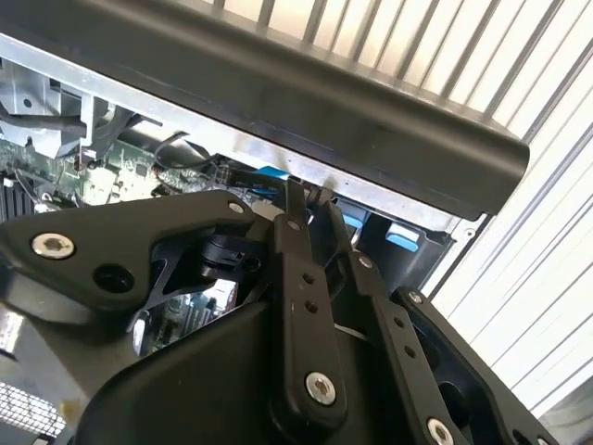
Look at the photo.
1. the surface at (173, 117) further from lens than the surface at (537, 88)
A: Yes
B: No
B
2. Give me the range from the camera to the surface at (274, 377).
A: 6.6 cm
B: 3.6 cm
A
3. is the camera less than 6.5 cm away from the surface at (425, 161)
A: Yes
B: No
B
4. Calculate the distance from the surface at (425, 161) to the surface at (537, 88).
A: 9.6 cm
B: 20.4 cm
B
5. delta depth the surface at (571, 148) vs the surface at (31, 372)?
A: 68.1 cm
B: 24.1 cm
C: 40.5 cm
B
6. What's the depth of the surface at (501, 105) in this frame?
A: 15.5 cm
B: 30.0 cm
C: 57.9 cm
B
